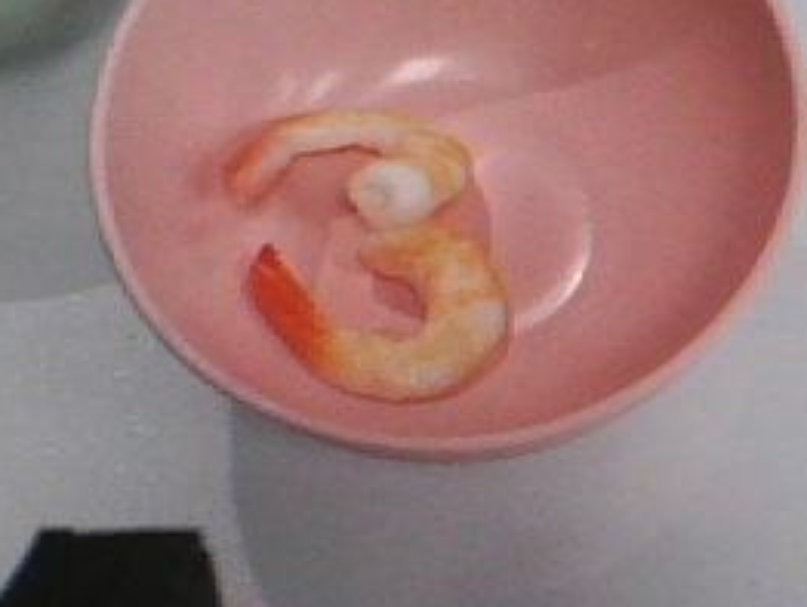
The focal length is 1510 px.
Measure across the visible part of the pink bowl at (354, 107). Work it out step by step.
Real size ≈ 13.4 cm
Opposite edges: (117, 28), (775, 247)
Size in the image = √((775 - 117)² + (247 - 28)²) = 693 px
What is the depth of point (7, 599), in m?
0.096
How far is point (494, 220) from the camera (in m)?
0.332
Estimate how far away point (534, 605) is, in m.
0.304
